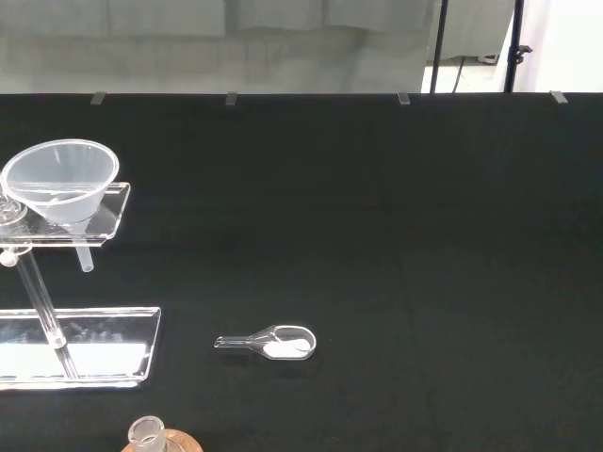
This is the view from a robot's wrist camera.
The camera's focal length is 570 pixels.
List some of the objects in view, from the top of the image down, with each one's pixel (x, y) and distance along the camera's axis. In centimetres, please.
black metal stand: [516, 51], 126.0 cm
clear plastic funnel: [65, 182], 51.1 cm
clear glass scoop: [284, 342], 61.0 cm
clear acrylic funnel stand: [42, 347], 60.6 cm

